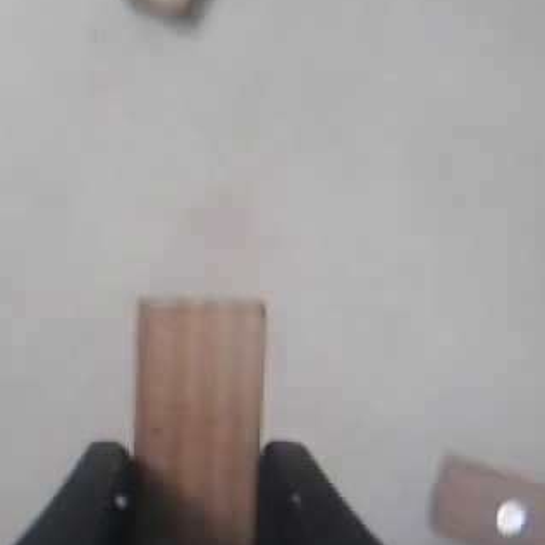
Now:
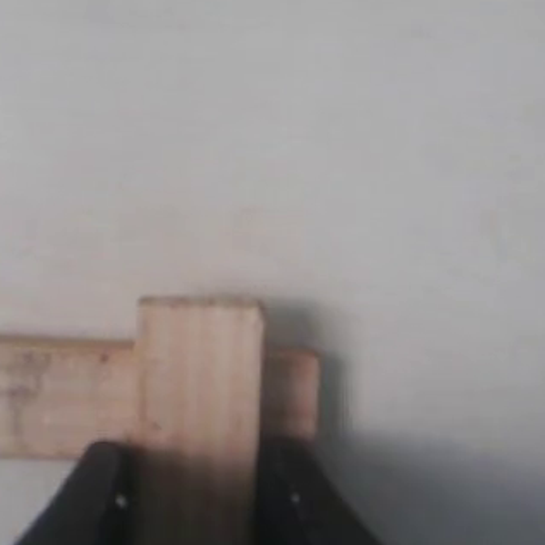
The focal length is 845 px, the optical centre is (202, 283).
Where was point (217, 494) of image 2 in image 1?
on the gripper
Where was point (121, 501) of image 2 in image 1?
on the gripper
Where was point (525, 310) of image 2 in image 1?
out of view
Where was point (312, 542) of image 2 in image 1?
on the gripper
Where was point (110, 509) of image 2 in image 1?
on the gripper
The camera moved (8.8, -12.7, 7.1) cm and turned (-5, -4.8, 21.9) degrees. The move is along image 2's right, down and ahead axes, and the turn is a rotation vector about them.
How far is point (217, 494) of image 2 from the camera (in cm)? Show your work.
Same point in image 1: it moves with the camera, so can't triangulate
Estimated depth: about 10.3 cm
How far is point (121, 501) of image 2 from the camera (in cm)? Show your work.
Same point in image 1: it moves with the camera, so can't triangulate
Estimated depth: about 9.8 cm
